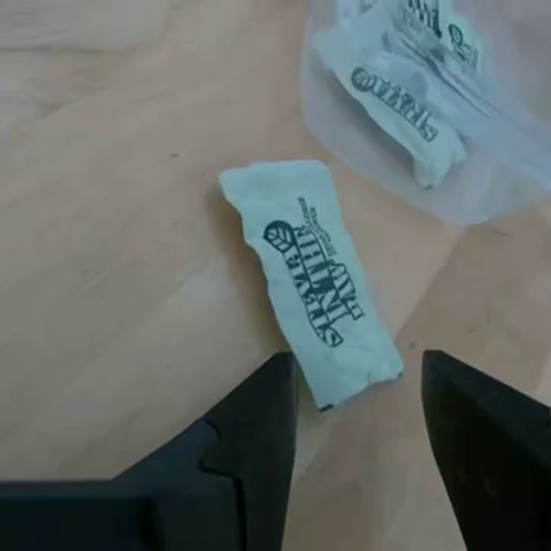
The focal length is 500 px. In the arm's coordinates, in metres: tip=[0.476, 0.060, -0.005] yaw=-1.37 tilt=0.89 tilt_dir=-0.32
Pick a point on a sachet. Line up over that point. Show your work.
Sachet: at (312, 283)
Going straight down, the gripper lands at: (348, 368)
Offset right in the image: about -0.010 m
Offset up in the image: about 0.018 m
Image right, in the arm's axes = (cos(yaw), sin(yaw)) = (cos(-1.37), sin(-1.37)) = (0.199, -0.980)
Image up, in the arm's axes = (-sin(yaw), cos(yaw)) = (0.980, 0.199)
Move = offset right * image right + offset up * image up = -0.010 * (0.199, -0.980) + 0.018 * (0.980, 0.199) = (0.016, 0.013) m
Goal = tip + move = (0.476, 0.060) + (0.016, 0.013) = (0.492, 0.073) m
Length of the move = sqrt(0.016^2 + 0.013^2) = 0.021 m
Lined up before the move (within 0.02 m)? 0.021 >= 0.02, so no
